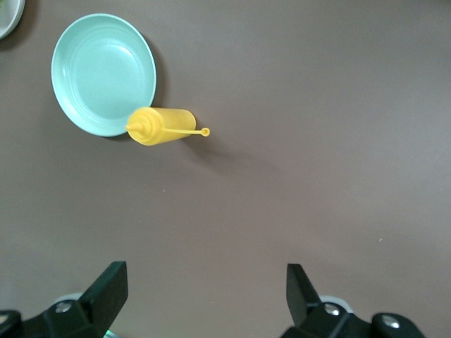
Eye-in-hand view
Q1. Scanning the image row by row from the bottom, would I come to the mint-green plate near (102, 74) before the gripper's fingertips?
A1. No.

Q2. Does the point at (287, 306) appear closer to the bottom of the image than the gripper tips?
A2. Yes.

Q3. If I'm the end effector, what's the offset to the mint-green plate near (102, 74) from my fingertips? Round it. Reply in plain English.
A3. Approximately 21 centimetres to the left, 19 centimetres up and 34 centimetres forward.

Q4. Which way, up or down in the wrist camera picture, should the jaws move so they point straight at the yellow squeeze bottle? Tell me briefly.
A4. Head up to aim at the yellow squeeze bottle.

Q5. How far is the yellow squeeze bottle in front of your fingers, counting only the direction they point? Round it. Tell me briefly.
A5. 18 centimetres or so.

